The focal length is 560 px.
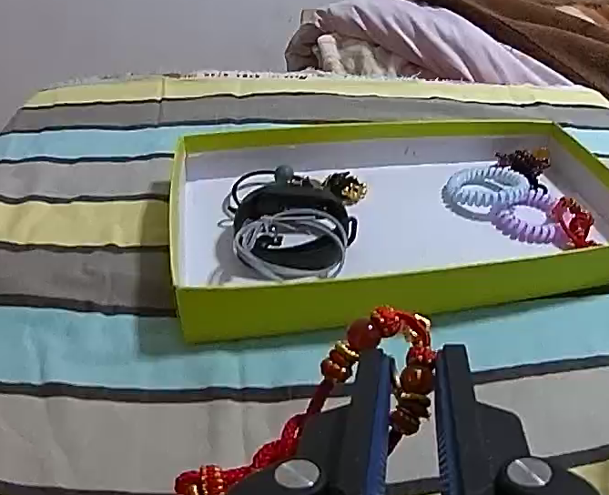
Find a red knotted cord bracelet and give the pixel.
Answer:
(390, 331)

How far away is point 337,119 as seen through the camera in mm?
443

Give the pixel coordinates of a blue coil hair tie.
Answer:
(491, 188)

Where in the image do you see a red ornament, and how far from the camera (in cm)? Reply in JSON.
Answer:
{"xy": [573, 220], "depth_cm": 31.9}

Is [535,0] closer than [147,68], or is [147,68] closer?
[535,0]

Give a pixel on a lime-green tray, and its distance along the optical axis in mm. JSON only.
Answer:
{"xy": [418, 295], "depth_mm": 261}

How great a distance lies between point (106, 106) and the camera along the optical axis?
0.460 meters

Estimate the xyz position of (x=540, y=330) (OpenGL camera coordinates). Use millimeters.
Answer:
(118, -44, -265)

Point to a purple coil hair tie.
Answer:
[527, 220]

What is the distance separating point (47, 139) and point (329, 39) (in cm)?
49.3

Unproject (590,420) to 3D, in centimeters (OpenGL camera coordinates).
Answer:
(12.5, -8.0, -21.9)

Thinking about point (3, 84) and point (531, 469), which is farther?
point (3, 84)

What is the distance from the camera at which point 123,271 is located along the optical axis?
0.963 feet

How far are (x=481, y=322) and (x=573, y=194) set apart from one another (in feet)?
0.531

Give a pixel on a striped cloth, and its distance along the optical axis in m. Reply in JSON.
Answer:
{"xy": [54, 349], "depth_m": 0.248}

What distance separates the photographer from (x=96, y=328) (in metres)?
0.260

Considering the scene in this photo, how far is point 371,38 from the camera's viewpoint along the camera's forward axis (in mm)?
747

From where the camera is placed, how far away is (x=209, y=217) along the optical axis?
0.333 m

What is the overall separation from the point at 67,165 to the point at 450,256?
0.900 ft

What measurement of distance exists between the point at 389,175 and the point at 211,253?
14.1 centimetres

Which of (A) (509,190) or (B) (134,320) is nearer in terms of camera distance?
(B) (134,320)

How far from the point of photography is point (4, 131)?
0.424m

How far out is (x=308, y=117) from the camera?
44.4 cm
